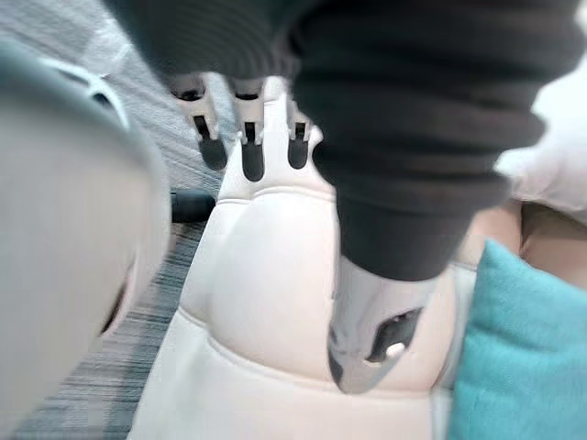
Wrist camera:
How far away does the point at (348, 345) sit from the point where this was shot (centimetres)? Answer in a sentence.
It's roughly 8.5 cm from the lens.

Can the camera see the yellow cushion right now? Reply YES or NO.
NO.

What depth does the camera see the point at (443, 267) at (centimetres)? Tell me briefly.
6.5 cm or so.

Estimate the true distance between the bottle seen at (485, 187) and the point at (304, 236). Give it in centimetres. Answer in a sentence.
I don't see the bottle anywhere in the frame.

